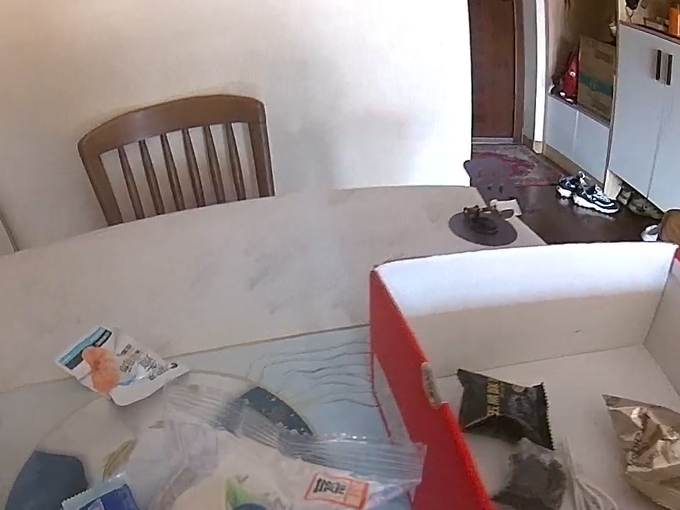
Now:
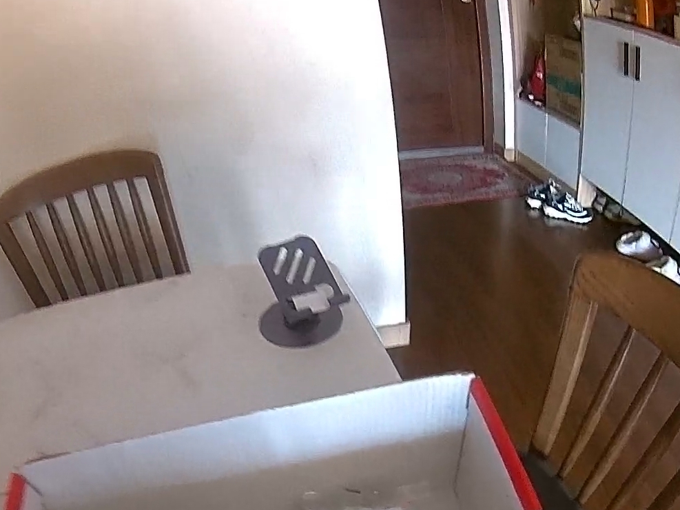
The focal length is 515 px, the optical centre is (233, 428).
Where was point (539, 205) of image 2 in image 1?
[569, 194]
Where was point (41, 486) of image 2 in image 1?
[397, 288]
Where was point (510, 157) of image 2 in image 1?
[538, 149]
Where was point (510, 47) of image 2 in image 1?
[544, 46]
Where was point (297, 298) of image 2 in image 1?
[497, 203]
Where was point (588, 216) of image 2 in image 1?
[614, 207]
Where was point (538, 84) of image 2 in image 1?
[570, 82]
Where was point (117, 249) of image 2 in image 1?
[205, 190]
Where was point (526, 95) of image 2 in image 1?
[557, 92]
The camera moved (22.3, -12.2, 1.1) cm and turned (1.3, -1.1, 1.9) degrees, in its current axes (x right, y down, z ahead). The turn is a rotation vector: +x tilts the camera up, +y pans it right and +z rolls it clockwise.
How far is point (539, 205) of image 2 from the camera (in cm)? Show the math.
In image 1: (569, 194)
Lens distortion: too large to triangulate
Depth by eye ≈ 190.0 cm
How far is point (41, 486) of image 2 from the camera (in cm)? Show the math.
In image 1: (397, 288)
Lens distortion: too large to triangulate
Depth by eye ≈ 30.0 cm
